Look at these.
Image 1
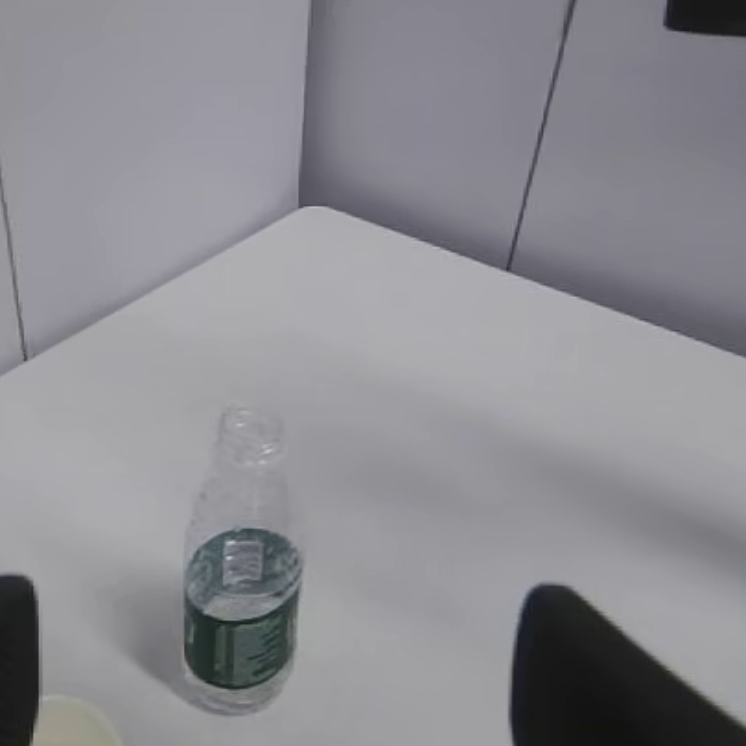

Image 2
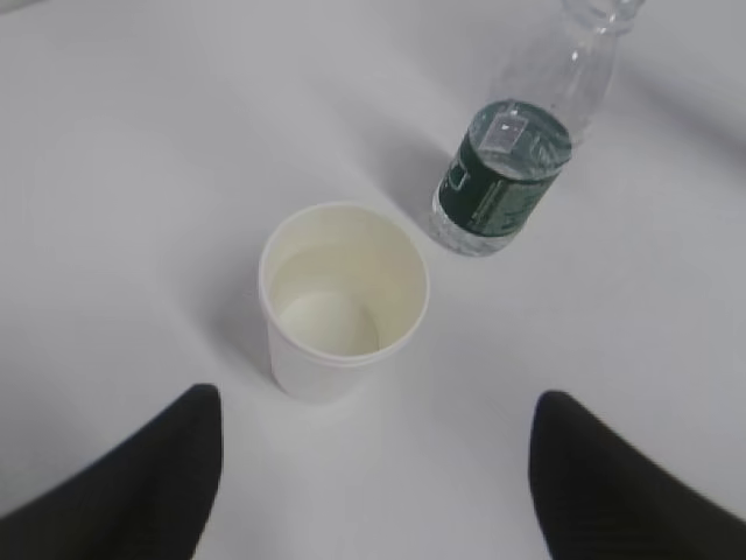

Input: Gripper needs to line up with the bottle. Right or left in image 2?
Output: right
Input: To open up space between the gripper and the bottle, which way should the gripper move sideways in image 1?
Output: right
